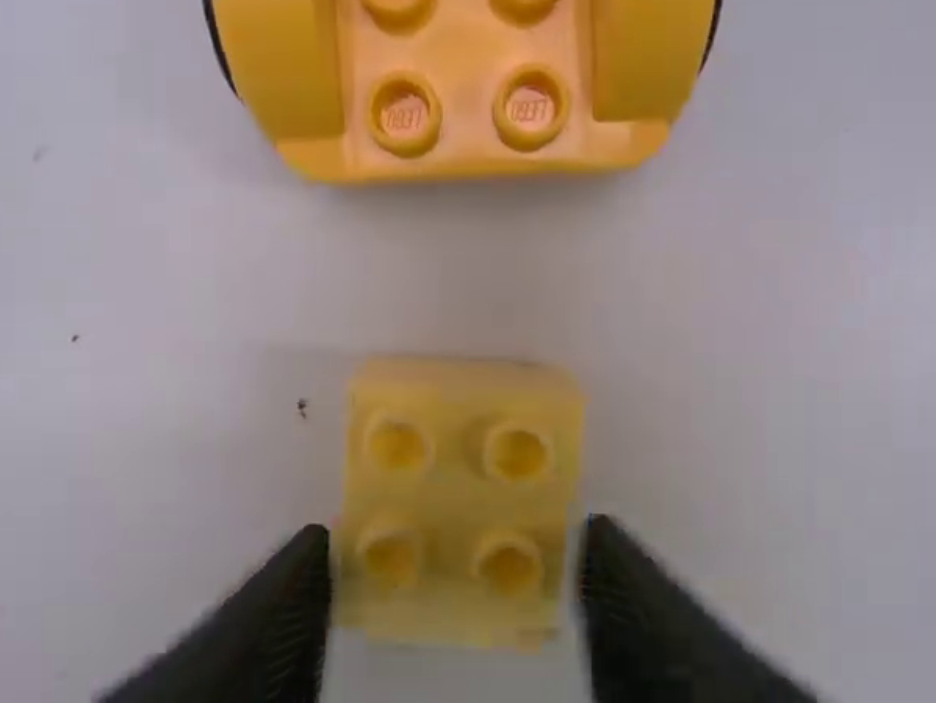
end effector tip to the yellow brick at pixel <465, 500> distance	1.5 centimetres
